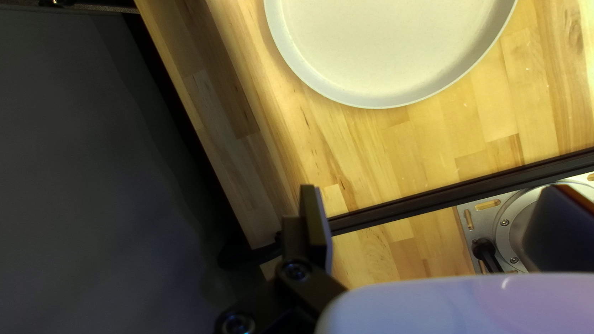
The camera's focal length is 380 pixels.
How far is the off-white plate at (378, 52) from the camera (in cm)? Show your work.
Physical span: about 21.4 cm
Edge pixels: (281, 54), (484, 54)
Span in pixels = 484 - 281 = 203 px
Distance = focal length * physical span / span in pixels = 380 * 21.4 / 203 = 40.1 cm
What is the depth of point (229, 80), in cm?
46.6
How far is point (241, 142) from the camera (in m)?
0.496
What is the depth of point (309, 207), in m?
0.124
